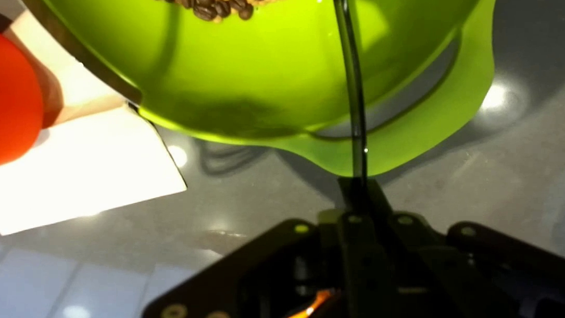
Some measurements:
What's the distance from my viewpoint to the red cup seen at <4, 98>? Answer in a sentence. The distance between the lens and the red cup seen at <4, 98> is 20.5 cm.
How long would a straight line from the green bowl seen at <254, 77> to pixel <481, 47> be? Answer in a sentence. The distance separating the green bowl seen at <254, 77> and pixel <481, 47> is roughly 11.1 cm.
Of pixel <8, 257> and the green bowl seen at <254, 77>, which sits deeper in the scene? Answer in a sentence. Of pixel <8, 257> and the green bowl seen at <254, 77>, the more distant from the viewpoint is pixel <8, 257>.
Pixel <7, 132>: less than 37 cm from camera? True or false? True
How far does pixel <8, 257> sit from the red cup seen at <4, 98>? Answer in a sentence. Measured in 3D, the distance from the red cup seen at <4, 98> to pixel <8, 257> is 19.8 cm.
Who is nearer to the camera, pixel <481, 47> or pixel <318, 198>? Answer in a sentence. Of pixel <481, 47> and pixel <318, 198>, the shallower in depth is pixel <481, 47>.
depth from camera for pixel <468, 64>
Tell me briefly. From the lens, pixel <468, 64> is about 15.4 cm away.
